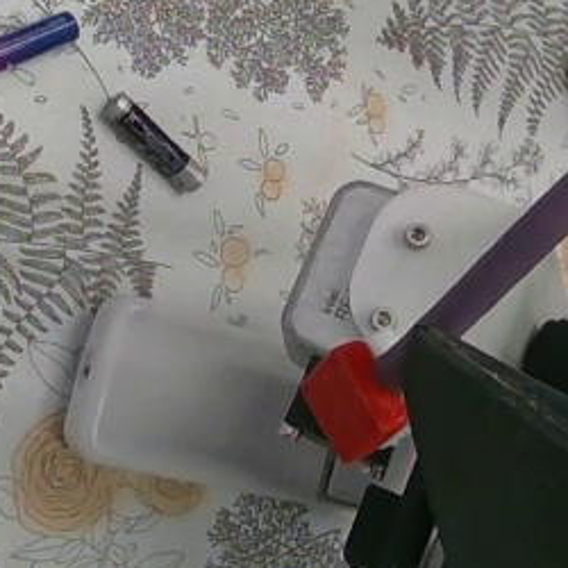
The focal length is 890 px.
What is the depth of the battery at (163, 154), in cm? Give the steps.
Actual size ≈ 4.3 cm
Edges: (109, 99), (197, 188)
Apparent size = √((197 − 109)² + (188 − 99)²) = 125 px
Distance from the camera = focal length × actual size / apparent size = 890 × 4.3 / 125 = 30.6 cm
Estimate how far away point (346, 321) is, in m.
0.19
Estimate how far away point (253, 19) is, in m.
0.34
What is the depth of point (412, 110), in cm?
37.7
